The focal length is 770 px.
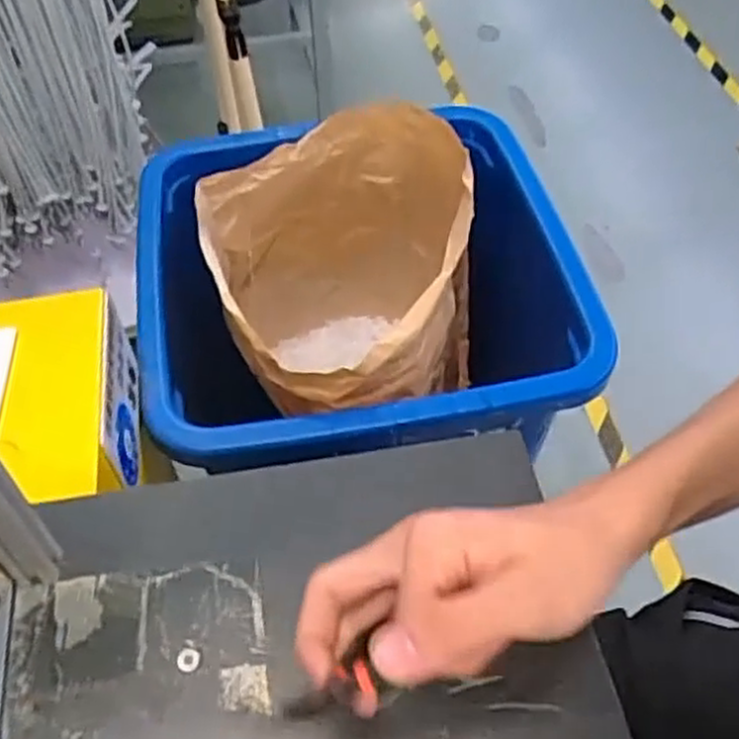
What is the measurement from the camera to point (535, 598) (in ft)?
1.008

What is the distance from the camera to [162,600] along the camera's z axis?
41.1 centimetres

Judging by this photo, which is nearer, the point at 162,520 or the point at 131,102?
the point at 162,520

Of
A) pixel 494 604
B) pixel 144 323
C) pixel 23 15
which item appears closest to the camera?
pixel 494 604

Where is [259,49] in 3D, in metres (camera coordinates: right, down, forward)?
(-0.345, -0.994, 2.333)

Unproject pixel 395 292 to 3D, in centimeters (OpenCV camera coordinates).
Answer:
(3.9, -12.4, 121.5)

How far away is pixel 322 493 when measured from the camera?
471mm

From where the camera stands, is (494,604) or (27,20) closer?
(494,604)

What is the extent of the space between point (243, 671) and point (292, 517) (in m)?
0.103

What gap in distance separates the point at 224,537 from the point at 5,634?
0.416 feet

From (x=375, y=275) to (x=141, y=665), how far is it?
2.757ft

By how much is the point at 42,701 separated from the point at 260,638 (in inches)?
4.36

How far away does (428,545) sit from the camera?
0.320 metres

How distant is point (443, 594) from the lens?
0.308 metres

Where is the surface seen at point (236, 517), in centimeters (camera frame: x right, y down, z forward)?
(-8.1, 8.9, 46.6)

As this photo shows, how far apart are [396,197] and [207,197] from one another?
28.1cm

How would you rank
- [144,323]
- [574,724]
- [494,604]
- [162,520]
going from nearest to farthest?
[494,604] → [574,724] → [162,520] → [144,323]

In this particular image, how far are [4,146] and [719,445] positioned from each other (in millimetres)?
1175

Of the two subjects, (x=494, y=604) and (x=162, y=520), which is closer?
(x=494, y=604)

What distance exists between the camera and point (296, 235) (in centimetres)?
103.0

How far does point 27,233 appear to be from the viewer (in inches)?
52.78

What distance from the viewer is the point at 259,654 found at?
0.398 m

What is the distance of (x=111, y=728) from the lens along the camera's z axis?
14.82 inches
